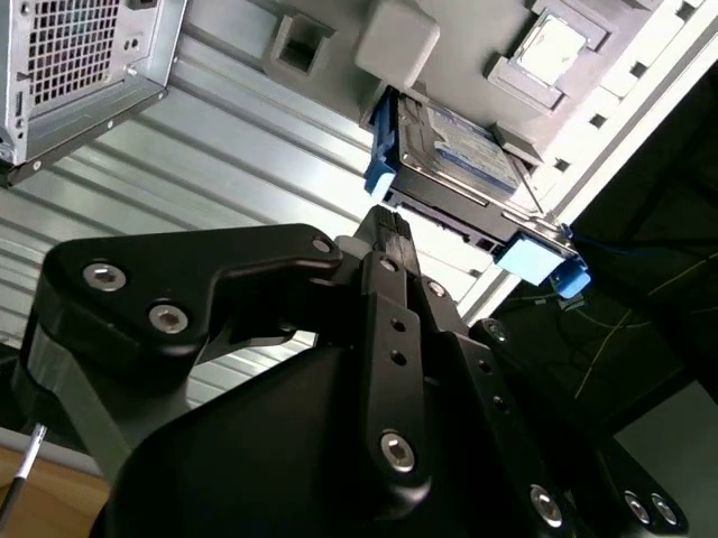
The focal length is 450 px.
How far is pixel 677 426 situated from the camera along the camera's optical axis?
1.527 meters

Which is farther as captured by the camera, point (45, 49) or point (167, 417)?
point (45, 49)

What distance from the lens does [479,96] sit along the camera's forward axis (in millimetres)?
314

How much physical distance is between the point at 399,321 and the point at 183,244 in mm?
48

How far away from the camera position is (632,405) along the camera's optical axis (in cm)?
165.4

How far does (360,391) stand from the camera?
0.241 feet

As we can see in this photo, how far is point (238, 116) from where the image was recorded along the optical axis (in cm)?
34.2

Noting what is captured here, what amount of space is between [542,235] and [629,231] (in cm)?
125.4

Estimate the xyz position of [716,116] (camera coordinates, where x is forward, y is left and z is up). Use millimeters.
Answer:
(1073, -877, 369)

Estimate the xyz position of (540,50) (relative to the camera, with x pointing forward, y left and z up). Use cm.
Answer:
(28.6, -11.9, 14.0)

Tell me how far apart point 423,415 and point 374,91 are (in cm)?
25.9

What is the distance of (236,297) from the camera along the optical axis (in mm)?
95

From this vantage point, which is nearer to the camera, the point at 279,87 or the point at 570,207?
the point at 279,87

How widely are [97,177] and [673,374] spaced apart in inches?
72.94

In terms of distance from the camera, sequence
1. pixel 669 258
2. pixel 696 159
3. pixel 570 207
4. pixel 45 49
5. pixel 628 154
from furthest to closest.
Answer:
pixel 669 258 > pixel 696 159 > pixel 570 207 > pixel 628 154 > pixel 45 49

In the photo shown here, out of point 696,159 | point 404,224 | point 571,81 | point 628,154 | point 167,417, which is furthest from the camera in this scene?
point 696,159

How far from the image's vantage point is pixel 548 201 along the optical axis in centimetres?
36.8

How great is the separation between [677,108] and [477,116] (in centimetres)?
105.8

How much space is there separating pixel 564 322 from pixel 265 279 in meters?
1.545

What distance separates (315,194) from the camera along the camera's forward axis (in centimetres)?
37.6

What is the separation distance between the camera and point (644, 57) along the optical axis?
11.94 inches

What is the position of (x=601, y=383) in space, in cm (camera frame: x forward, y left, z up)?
(160.6, -89.1, -42.8)
